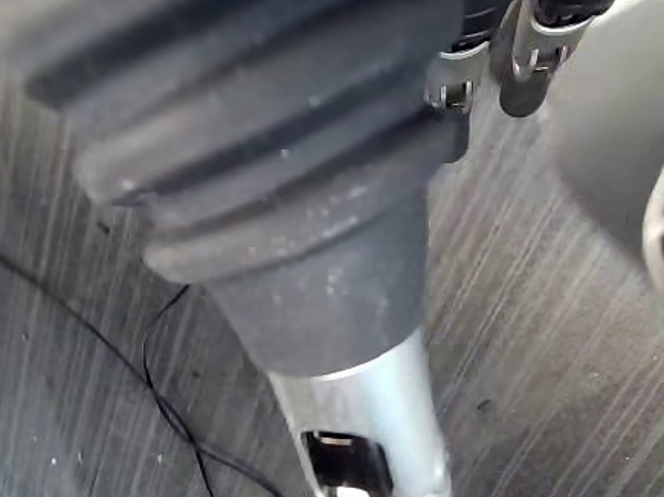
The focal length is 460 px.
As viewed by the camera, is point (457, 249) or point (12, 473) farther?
point (12, 473)

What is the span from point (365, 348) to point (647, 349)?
0.646 metres

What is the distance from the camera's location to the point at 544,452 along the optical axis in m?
0.622

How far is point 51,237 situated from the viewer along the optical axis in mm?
797

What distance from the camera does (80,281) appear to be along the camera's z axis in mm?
798

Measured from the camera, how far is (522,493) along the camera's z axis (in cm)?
63.7

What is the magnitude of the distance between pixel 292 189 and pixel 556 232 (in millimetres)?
599

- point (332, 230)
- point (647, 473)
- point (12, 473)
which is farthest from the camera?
point (12, 473)

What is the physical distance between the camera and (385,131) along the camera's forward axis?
59 millimetres

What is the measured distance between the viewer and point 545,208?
591mm

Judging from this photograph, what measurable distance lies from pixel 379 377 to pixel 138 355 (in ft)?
2.698

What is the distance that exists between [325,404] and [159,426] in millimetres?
857

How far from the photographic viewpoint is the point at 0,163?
31.52 inches

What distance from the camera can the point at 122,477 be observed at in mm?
860

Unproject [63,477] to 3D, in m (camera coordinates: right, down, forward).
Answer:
(-0.572, 0.489, 0.905)

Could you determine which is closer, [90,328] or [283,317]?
[283,317]

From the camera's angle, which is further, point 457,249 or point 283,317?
point 457,249

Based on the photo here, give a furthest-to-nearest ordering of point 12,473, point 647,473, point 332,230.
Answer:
point 12,473, point 647,473, point 332,230

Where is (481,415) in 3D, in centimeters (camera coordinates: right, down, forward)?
(20.6, 23.2, 63.7)

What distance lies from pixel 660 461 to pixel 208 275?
73.0cm

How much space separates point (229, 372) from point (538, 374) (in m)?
0.460

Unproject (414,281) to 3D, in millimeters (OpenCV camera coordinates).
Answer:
(12, 5, 70)

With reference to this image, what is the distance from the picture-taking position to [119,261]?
76.5 cm
